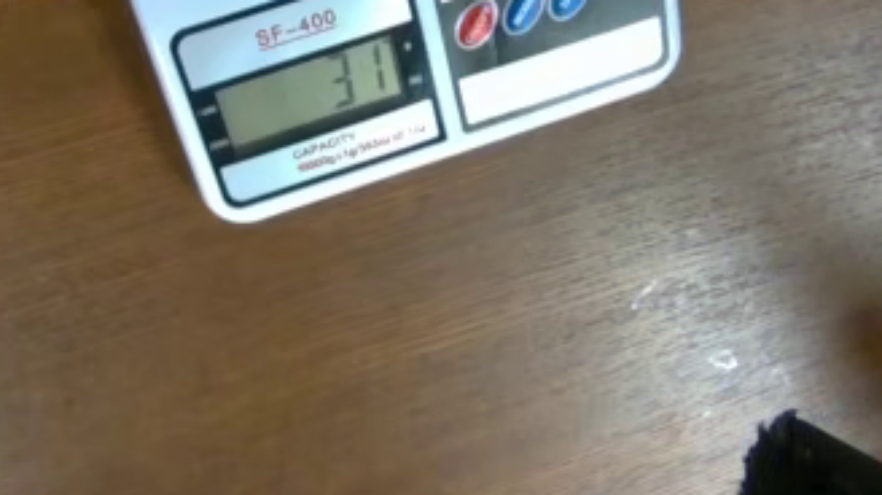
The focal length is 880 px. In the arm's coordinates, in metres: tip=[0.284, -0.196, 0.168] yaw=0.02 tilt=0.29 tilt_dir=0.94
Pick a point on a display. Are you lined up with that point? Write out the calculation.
Display: pixel (342, 82)
Spot straight below the gripper: (251, 142)
Gap right in the picture ≈ 0.026 m
Gap up in the picture ≈ 0.017 m
Picture right, in the arm's axes = (cos(yaw), sin(yaw)) = (cos(0.02), sin(0.02)) = (1.000, 0.020)
Picture up, in the arm's axes = (-sin(yaw), cos(yaw)) = (-0.020, 1.000)
Move = gap right * picture right + gap up * picture up = 0.026 * (1.000, 0.020) + 0.017 * (-0.020, 1.000) = (0.026, 0.018) m
New position = tip + move = (0.284, -0.196) + (0.026, 0.018) = (0.310, -0.178) m
Length of the move = sqrt(0.026^2 + 0.018^2) = 0.032 m
Lined up (within 0.02 m)? 0.032 >= 0.02, so no
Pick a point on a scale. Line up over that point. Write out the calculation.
Scale: pixel (402, 1)
Spot straight below the gripper: (251, 142)
Gap right in the picture ≈ 0.042 m
Gap up in the picture ≈ 0.040 m
Picture right, in the arm's axes = (cos(yaw), sin(yaw)) = (cos(0.02), sin(0.02)) = (1.000, 0.020)
Picture up, in the arm's axes = (-sin(yaw), cos(yaw)) = (-0.020, 1.000)
Move = gap right * picture right + gap up * picture up = 0.042 * (1.000, 0.020) + 0.040 * (-0.020, 1.000) = (0.041, 0.041) m
New position = tip + move = (0.284, -0.196) + (0.041, 0.041) = (0.325, -0.155) m
Length of the move = sqrt(0.041^2 + 0.041^2) = 0.058 m
Lined up before the move (within 0.02 m)? 0.058 >= 0.02, so no
